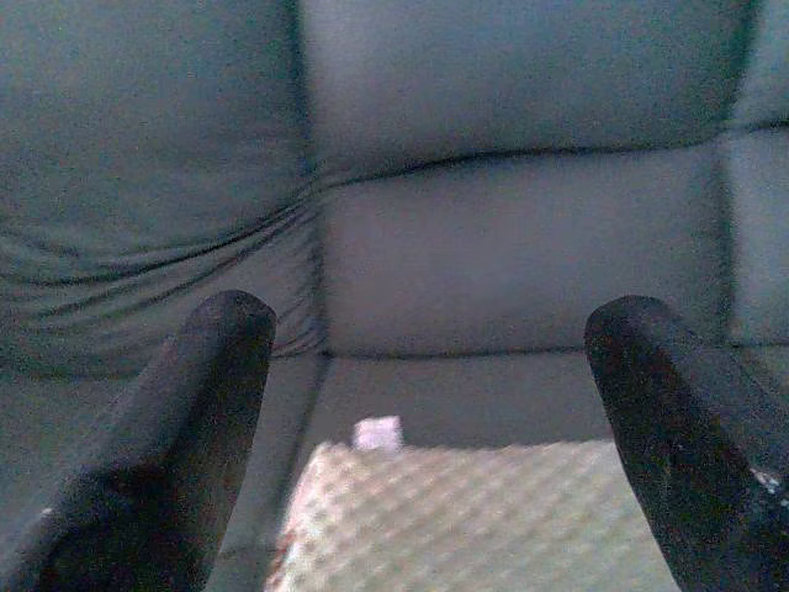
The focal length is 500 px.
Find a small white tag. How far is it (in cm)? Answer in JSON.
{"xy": [376, 433], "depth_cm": 57.0}
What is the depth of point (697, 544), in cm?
6.6
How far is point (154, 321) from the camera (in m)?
0.674
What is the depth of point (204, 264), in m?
0.671
